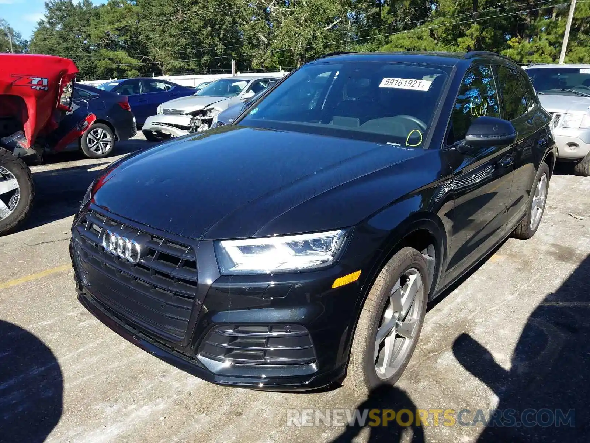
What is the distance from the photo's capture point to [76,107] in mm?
8219

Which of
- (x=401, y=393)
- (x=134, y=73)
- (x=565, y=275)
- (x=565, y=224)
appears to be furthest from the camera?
(x=134, y=73)

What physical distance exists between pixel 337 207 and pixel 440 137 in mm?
1107

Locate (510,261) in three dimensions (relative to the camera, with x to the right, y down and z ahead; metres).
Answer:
(2.04, 0.38, 4.61)

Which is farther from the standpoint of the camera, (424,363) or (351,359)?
(424,363)

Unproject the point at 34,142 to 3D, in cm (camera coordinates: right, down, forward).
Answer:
(-301, -91, 561)

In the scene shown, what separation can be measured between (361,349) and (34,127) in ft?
14.9

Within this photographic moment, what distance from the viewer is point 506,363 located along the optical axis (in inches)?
118

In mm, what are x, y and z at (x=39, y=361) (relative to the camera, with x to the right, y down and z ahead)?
(-1486, 815, 2818)

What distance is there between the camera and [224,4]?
5681 cm

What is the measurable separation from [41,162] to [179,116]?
10.1 ft

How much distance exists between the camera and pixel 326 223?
216cm

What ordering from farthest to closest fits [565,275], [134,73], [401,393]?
[134,73], [565,275], [401,393]

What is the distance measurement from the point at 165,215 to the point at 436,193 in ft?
4.83

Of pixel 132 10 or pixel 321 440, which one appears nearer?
pixel 321 440

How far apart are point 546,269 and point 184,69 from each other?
64.0 metres

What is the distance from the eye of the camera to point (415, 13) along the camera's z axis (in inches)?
1762

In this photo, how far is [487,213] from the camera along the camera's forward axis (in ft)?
11.4

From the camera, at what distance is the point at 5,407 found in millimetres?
2447

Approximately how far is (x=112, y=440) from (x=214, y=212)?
117cm

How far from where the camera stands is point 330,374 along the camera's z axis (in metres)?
2.22

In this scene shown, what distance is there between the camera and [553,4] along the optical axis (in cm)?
3247
